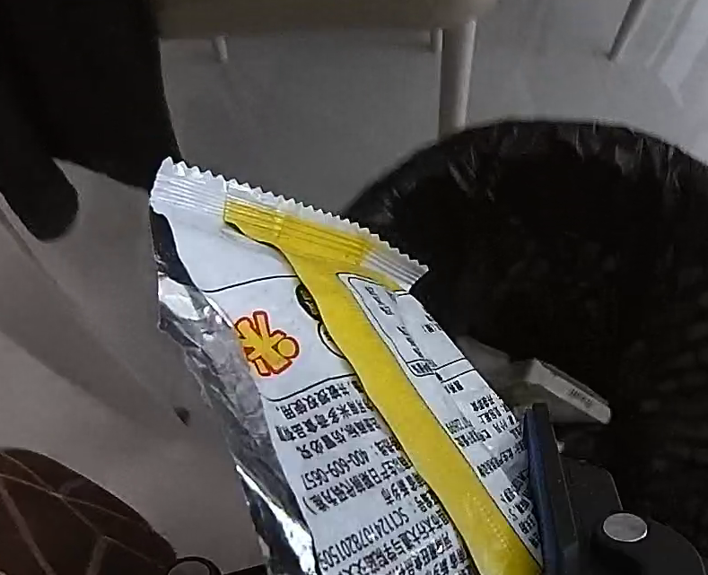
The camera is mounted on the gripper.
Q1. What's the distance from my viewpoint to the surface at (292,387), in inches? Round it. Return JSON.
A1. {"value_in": 3}

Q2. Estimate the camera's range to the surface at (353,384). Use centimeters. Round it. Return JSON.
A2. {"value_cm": 8}

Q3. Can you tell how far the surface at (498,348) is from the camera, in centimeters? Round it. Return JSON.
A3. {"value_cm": 43}

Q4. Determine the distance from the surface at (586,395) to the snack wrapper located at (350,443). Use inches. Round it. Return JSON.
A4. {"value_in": 14}

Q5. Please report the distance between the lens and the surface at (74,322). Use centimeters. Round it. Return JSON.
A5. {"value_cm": 44}

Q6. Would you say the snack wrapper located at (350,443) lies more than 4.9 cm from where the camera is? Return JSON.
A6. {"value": true}

